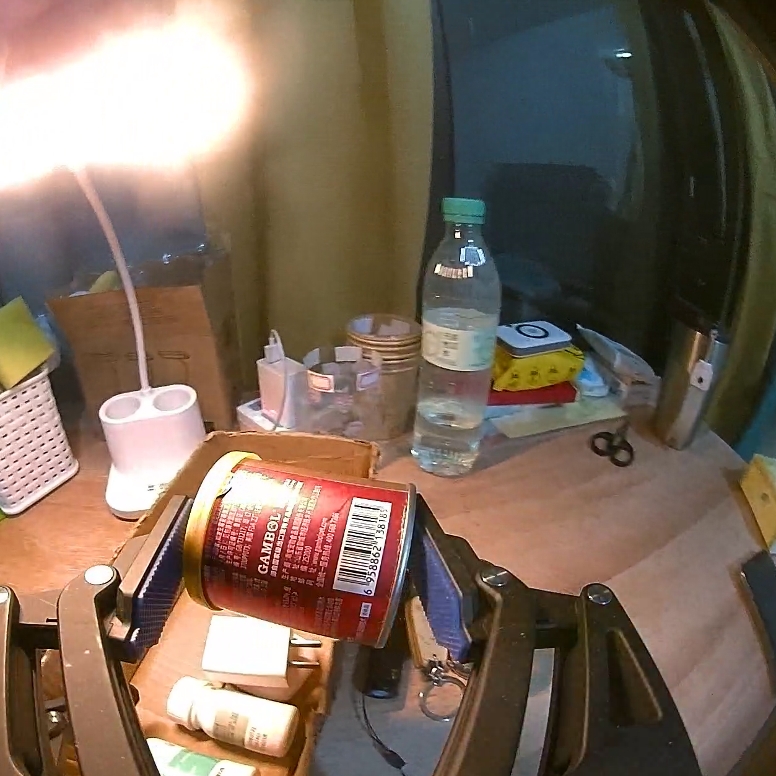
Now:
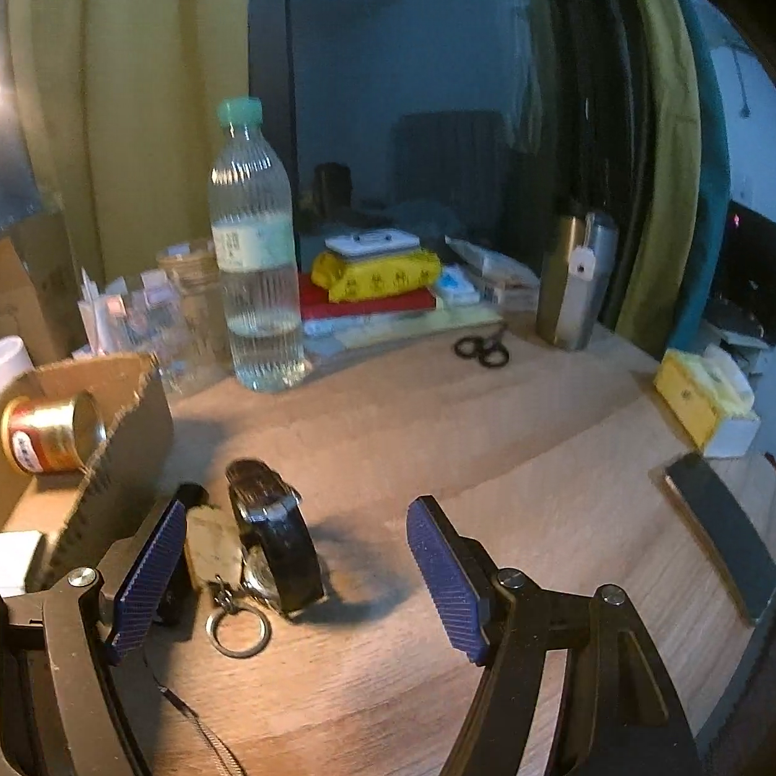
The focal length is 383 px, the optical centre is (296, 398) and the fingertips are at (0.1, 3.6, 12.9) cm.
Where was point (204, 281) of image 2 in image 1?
[397, 363]
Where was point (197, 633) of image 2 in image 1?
[411, 702]
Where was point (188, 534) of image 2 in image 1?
[414, 620]
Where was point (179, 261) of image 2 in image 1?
[380, 342]
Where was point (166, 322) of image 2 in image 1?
[358, 399]
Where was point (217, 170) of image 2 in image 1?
[439, 264]
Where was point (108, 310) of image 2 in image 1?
[308, 383]
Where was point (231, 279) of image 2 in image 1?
[439, 374]
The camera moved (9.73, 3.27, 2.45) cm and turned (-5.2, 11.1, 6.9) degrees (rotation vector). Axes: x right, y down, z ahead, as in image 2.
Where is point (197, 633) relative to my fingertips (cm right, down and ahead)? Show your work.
Same point in image 1: (411, 702)
Lens distortion: too large to triangulate
Depth by eye ≈ 15.7 cm
Right of the camera ≈ -4.8 cm
Down from the camera ≈ 11.5 cm
From the fingertips = (right, down, depth) − fingertips = (-4.8, 11.5, 15.7) − (0.1, 3.6, 12.9) = (-4.9, 7.9, 2.8) cm
Between the fingers? no
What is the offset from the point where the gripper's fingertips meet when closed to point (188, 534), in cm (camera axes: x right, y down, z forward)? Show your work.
Same point in image 1: (414, 620)
Lens distortion: too large to triangulate
Depth by eye ≈ 18.0 cm
Right of the camera ≈ -5.5 cm
Down from the camera ≈ 6.9 cm
From the fingertips = (right, down, depth) − fingertips = (-5.5, 6.9, 18.0) − (0.1, 3.6, 12.9) = (-5.6, 3.3, 5.1) cm
Between the fingers? no
